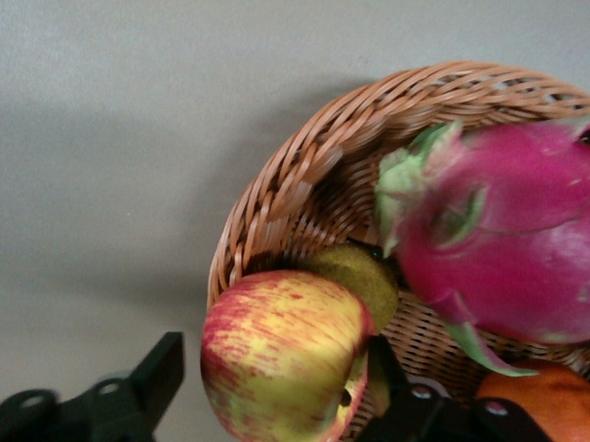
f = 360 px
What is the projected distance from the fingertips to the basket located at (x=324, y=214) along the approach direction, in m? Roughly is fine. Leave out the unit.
0.05
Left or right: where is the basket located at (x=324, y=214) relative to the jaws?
right
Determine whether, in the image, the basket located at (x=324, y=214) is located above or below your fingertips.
above
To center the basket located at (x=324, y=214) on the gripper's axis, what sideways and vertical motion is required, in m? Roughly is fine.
right: 0.03 / up: 0.06
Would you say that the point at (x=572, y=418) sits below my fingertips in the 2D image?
yes
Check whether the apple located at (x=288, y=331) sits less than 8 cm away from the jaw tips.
yes
